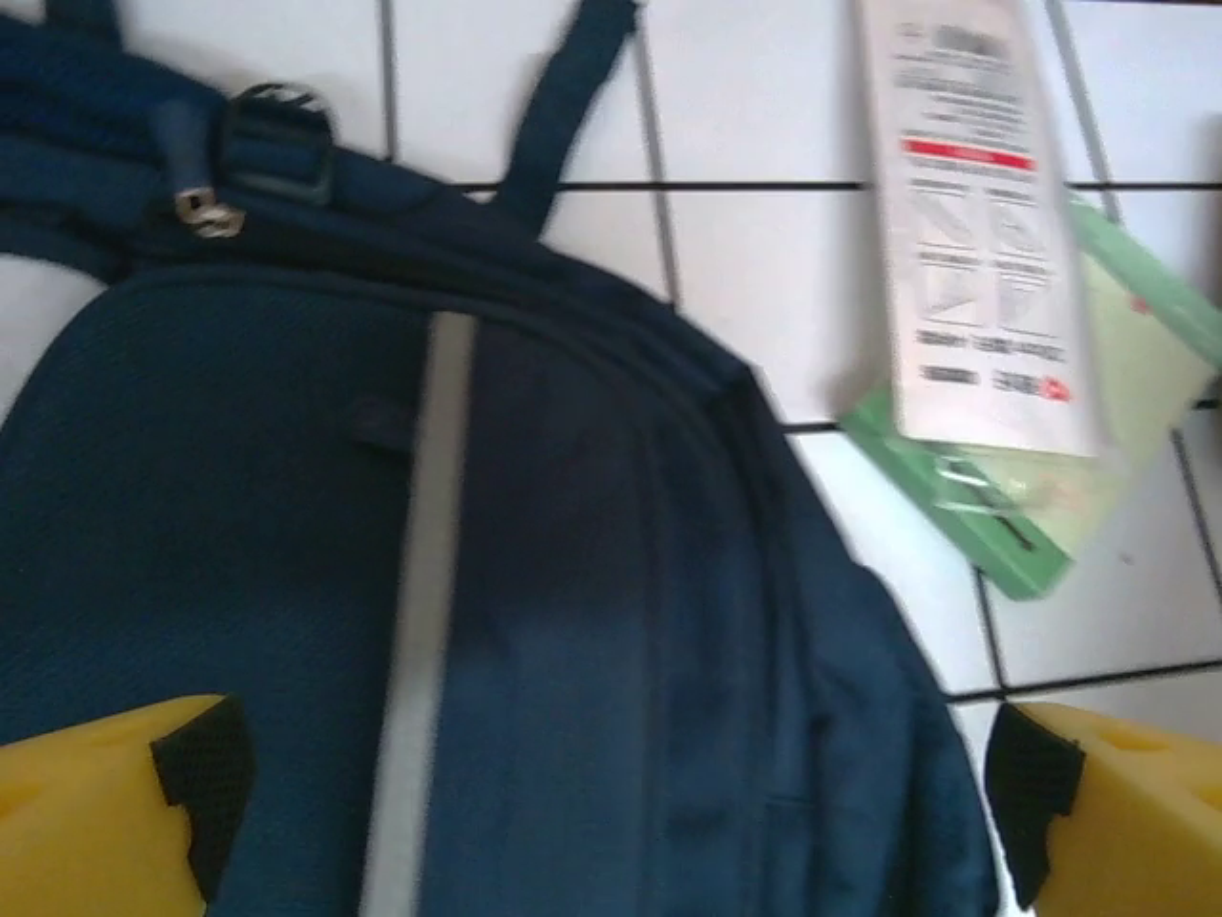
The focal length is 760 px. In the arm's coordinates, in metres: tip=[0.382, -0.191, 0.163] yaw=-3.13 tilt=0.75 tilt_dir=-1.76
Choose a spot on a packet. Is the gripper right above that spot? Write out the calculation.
Packet: at (974, 211)
Spot straight below the gripper: (553, 711)
Gap right in the image ≈ 0.162 m
Gap up in the image ≈ 0.176 m
Image right, in the arm's axes = (cos(yaw), sin(yaw)) = (cos(-3.13), sin(-3.13)) = (-1.000, -0.012)
Image up, in the arm's axes = (-sin(yaw), cos(yaw)) = (0.012, -1.000)
Move = gap right × image right + gap up × image up = 0.162 × (-1.000, -0.012) + 0.176 × (0.012, -1.000) = (-0.160, -0.178) m
Goal = tip + move = (0.382, -0.191) + (-0.160, -0.178) = (0.222, -0.369) m
Distance to move = √((-0.160)² + (-0.178)²) = 0.239 m
Lined up (within 0.02 m)? 0.239 ≥ 0.02, so no
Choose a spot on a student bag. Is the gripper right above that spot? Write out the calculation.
Student bag: at (478, 631)
Spot straight below the gripper: (553, 711)
Gap right in the image ≈ -0.017 m
Gap up in the image ≈ 0.016 m
Image right, in the arm's axes = (cos(yaw), sin(yaw)) = (cos(-3.13), sin(-3.13)) = (-1.000, -0.012)
Image up, in the arm's axes = (-sin(yaw), cos(yaw)) = (0.012, -1.000)
Move = gap right × image right + gap up × image up = -0.017 × (-1.000, -0.012) + 0.016 × (0.012, -1.000) = (0.017, -0.016) m
Goal = tip + move = (0.382, -0.191) + (0.017, -0.016) = (0.399, -0.207) m
Distance to move = √(0.017² + (-0.016)²) = 0.023 m
Lined up (within 0.02 m)? 0.023 ≥ 0.02, so no
